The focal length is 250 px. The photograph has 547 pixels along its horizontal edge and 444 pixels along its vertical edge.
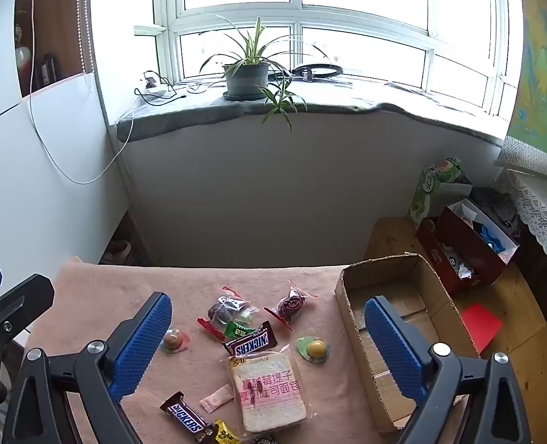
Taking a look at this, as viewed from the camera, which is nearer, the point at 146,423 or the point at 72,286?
the point at 146,423

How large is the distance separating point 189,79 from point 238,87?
799 mm

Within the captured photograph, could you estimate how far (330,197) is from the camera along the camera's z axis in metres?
0.879

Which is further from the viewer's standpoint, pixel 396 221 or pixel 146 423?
pixel 396 221

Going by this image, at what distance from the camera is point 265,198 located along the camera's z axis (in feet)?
2.844

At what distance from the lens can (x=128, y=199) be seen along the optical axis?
2.710 feet

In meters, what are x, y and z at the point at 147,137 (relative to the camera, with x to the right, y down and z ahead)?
(-0.399, -0.270, 0.681)

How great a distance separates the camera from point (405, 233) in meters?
0.885

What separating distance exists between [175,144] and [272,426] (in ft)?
2.489

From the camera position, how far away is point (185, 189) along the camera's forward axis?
0.821m

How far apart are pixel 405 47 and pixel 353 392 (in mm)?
1755

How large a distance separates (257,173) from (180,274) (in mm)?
463

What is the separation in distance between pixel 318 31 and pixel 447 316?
1.485 m

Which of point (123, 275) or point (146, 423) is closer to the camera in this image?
point (146, 423)

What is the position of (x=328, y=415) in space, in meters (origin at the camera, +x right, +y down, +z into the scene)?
(0.076, 0.258, 0.250)

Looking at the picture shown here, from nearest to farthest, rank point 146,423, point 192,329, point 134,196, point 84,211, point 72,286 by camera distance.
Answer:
point 146,423 → point 192,329 → point 72,286 → point 84,211 → point 134,196

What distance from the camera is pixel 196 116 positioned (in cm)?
66.0

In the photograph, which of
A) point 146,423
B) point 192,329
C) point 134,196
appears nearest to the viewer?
point 146,423

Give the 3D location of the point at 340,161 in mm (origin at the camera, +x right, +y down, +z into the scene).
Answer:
(221, -201, 785)

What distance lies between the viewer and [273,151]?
2.467 ft

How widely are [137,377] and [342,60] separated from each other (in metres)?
1.624

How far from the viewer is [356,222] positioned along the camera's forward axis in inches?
37.95

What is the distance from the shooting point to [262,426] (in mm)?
218
